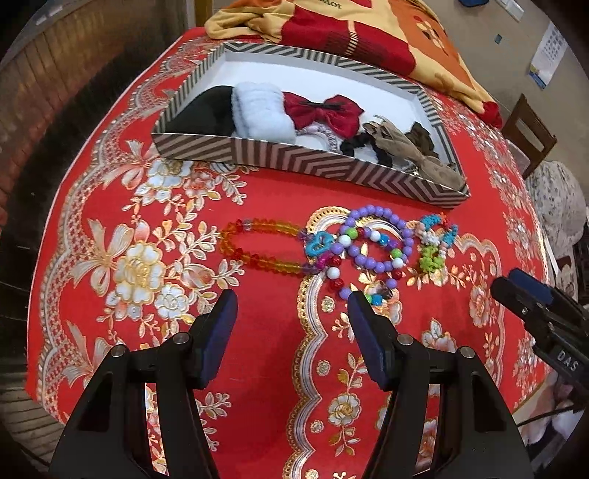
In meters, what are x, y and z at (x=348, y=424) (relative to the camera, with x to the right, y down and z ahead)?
(0.045, 0.147, 0.134)

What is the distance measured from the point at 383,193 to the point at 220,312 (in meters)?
0.19

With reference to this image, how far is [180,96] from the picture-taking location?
18.6 cm

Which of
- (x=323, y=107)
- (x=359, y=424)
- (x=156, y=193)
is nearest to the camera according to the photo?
(x=359, y=424)

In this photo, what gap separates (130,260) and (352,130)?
0.25 metres

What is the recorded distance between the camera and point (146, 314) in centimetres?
14.4

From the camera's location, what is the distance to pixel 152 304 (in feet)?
0.48

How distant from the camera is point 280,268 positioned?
0.551ft

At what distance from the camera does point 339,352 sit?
0.511ft

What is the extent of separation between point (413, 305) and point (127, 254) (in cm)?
25.3

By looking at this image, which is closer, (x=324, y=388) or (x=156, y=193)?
(x=324, y=388)

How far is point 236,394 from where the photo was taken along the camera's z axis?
0.442 feet

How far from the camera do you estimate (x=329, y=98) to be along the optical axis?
24.6cm

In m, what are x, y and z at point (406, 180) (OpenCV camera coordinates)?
(0.106, -0.056, 0.186)

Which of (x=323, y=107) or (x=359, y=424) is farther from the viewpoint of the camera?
(x=323, y=107)

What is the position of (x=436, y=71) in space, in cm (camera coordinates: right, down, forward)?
(31.5, -36.7, 31.0)

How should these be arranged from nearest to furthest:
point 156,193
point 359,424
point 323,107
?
point 359,424
point 156,193
point 323,107

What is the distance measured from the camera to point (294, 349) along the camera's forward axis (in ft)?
0.50

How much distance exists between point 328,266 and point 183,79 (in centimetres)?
32.5

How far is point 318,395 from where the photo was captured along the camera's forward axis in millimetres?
142

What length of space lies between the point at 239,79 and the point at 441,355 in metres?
0.35
